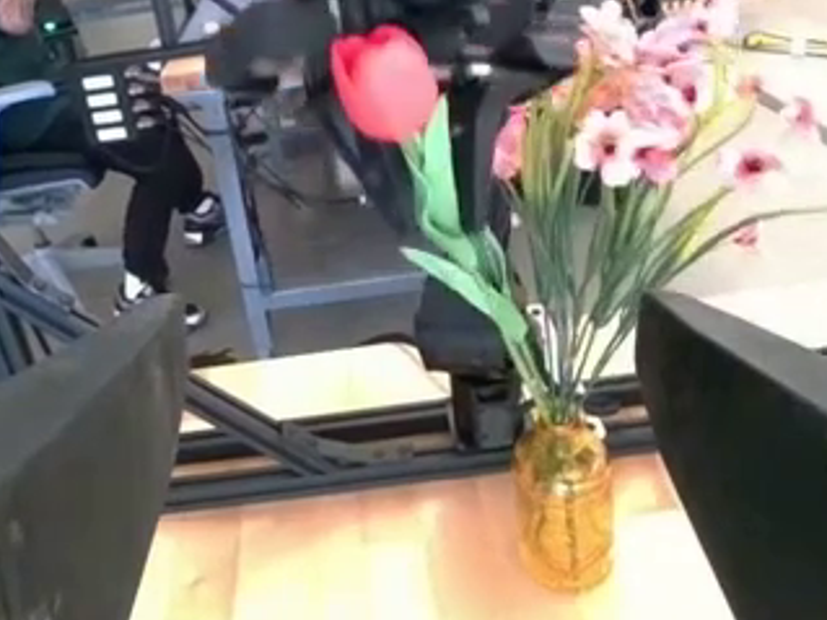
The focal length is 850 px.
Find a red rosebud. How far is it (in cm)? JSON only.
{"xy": [379, 60], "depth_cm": 35.5}
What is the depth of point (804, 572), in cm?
7.5
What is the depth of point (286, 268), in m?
2.29
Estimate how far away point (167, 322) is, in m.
0.10
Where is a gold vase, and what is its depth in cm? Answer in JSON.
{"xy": [563, 470], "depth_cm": 54.0}
